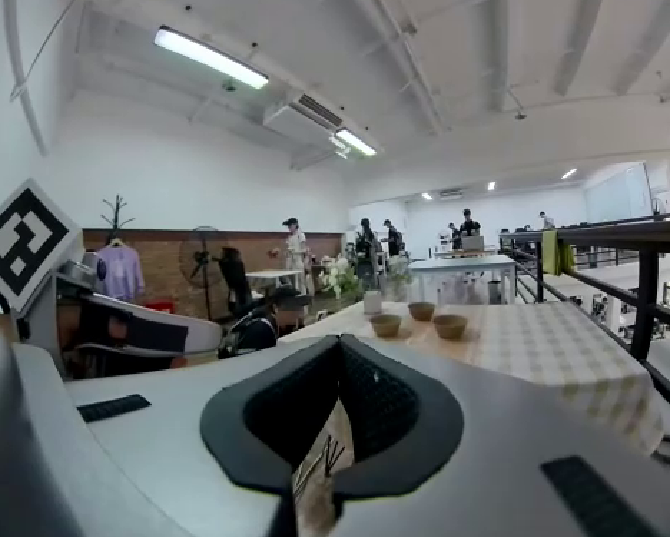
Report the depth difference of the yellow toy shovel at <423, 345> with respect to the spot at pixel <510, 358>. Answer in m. I can't answer that: there isn't a yellow toy shovel in the photo.
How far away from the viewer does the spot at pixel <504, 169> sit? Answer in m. 3.14 m
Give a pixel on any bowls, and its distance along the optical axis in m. <420, 314>, 0.80 m
